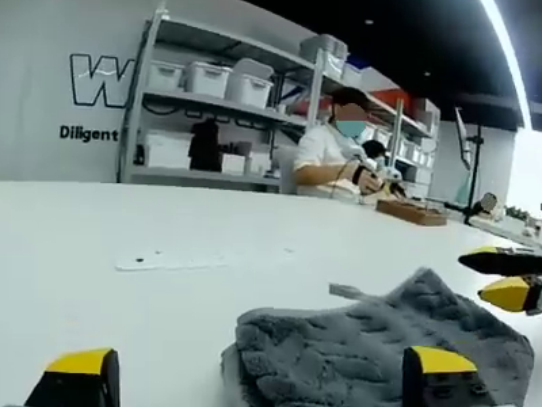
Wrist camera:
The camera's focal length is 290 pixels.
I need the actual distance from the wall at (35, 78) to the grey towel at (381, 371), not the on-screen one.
270.6 cm.
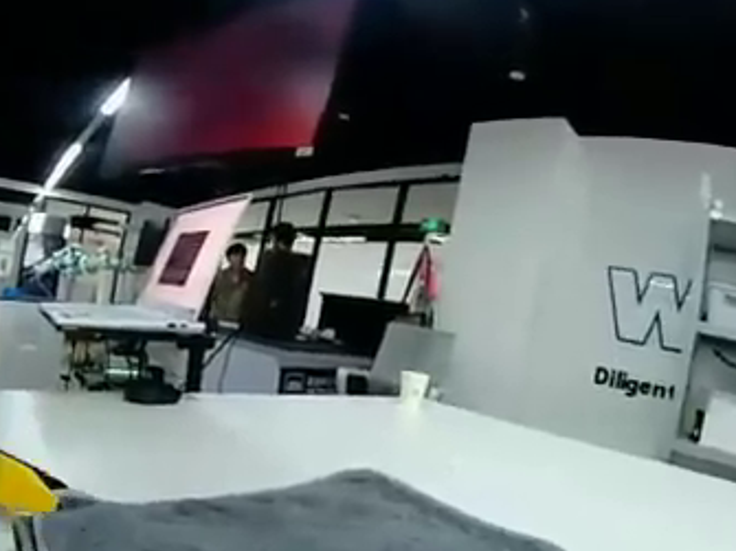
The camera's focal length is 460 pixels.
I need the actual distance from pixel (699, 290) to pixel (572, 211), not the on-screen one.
120.7 cm.
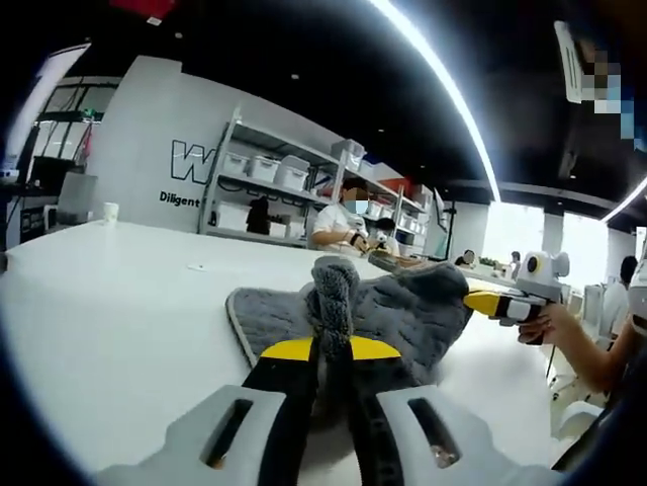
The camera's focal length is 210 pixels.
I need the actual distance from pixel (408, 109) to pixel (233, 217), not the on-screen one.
270.0 cm.
